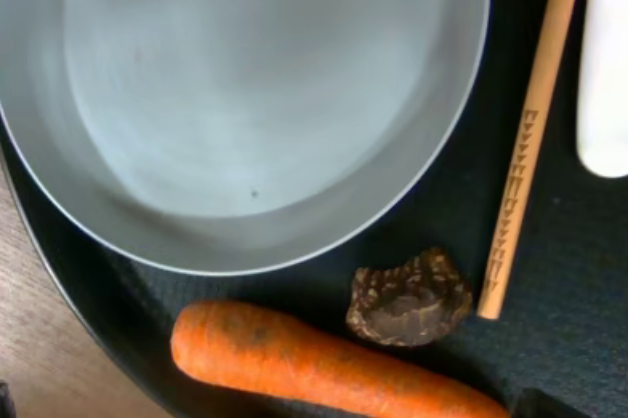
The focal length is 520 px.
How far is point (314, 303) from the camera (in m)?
0.205
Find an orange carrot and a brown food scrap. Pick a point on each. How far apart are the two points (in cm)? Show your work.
Orange carrot: pixel (245, 348), depth ≈ 18.4 cm
Brown food scrap: pixel (410, 298), depth ≈ 17.5 cm
Offset in the image plane ≈ 5.9 cm
Depth offset = 18.4 - 17.5 = 0.9 cm
Straight-line distance = √(offset in the image plane² + depth offset²) = √(5.9² + 0.9²) = 6.0 cm
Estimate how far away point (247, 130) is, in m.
0.206
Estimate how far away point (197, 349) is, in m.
0.187
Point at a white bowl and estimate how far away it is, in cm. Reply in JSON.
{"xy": [236, 72], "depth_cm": 20.5}
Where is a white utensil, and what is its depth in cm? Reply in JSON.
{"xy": [615, 74], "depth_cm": 16.8}
